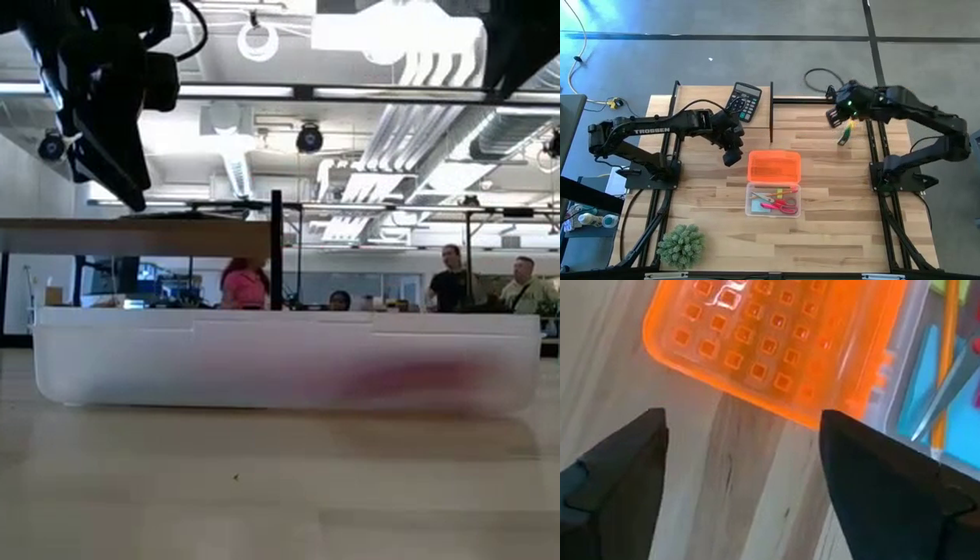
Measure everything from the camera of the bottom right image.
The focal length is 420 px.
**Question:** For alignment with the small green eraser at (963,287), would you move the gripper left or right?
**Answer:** right

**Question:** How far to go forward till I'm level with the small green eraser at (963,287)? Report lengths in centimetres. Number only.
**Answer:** 19.2

